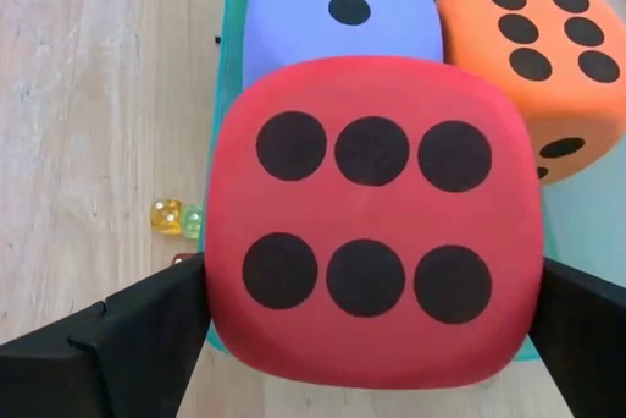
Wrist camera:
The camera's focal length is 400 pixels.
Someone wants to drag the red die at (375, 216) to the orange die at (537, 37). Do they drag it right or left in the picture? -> Right.
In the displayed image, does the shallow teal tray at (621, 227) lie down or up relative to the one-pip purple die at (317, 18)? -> Down.
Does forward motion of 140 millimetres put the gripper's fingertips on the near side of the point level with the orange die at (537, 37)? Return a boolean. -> False
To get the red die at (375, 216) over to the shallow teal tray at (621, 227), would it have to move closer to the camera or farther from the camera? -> Farther.
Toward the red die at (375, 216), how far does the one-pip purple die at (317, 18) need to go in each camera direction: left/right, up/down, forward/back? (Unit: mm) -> 13 millimetres to the right, then 71 millimetres down, then 60 millimetres back.
